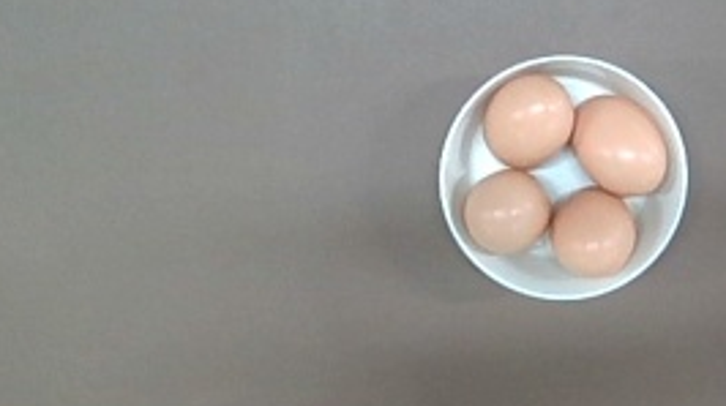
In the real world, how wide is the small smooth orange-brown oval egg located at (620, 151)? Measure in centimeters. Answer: 5.4
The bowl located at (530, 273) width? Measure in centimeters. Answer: 12.1
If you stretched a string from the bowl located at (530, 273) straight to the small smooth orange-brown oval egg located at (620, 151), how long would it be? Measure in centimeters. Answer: 7.6
